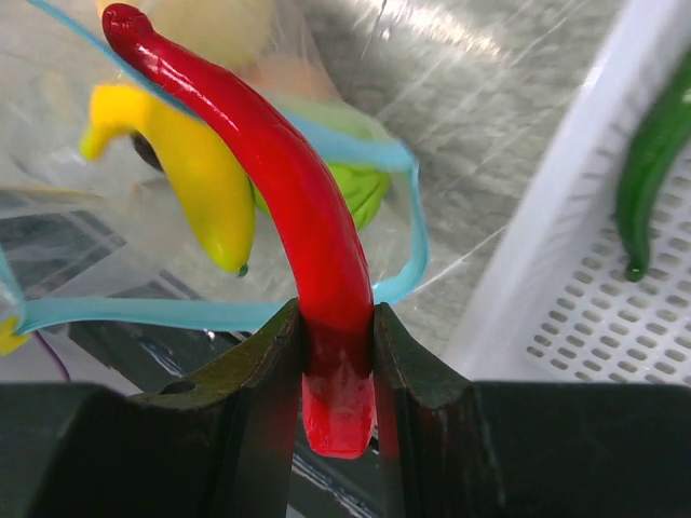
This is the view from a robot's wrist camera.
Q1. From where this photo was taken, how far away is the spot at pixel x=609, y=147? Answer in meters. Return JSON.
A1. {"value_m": 0.186}

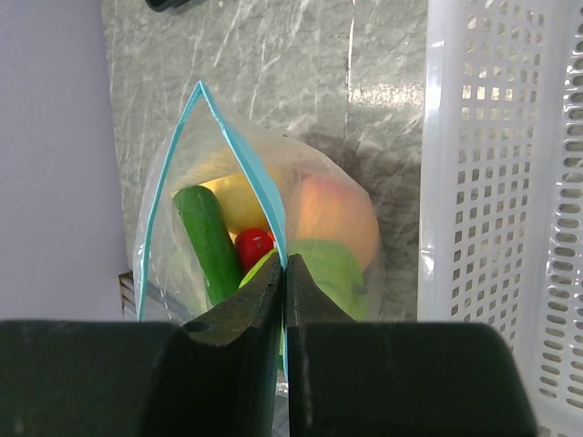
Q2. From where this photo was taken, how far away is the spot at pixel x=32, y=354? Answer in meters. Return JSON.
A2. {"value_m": 0.032}

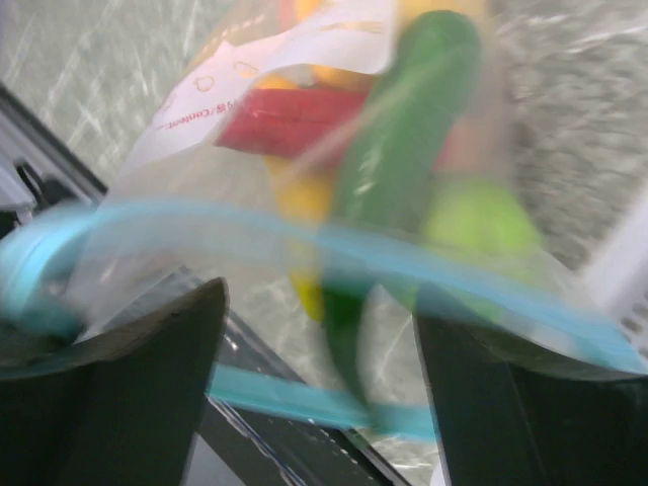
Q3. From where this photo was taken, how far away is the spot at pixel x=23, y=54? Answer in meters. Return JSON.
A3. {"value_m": 0.464}

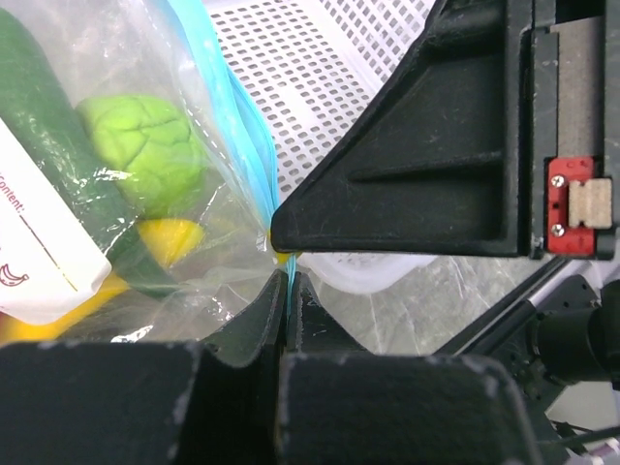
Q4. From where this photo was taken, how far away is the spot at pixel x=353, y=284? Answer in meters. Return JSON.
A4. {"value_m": 0.211}

